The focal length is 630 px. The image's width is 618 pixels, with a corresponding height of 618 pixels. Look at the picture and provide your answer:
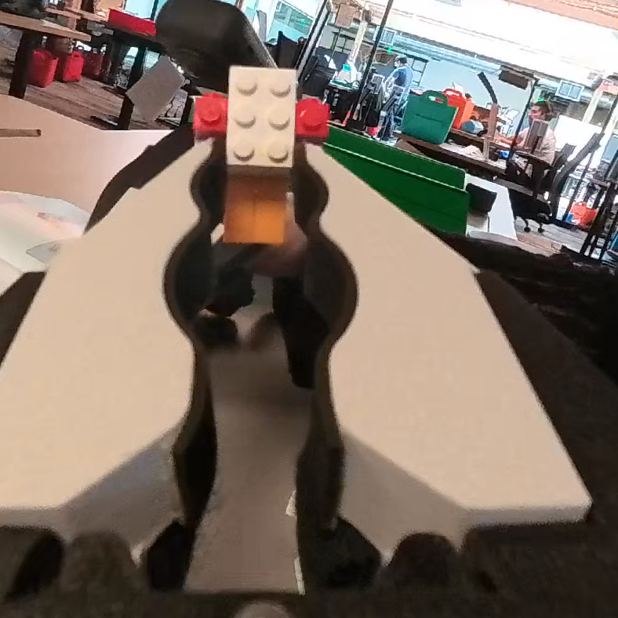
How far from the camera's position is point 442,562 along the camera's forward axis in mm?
64

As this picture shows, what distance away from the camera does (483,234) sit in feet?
4.330

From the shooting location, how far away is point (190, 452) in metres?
0.073

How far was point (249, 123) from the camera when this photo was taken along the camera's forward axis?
0.452 ft

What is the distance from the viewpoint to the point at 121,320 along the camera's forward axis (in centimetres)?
8.6
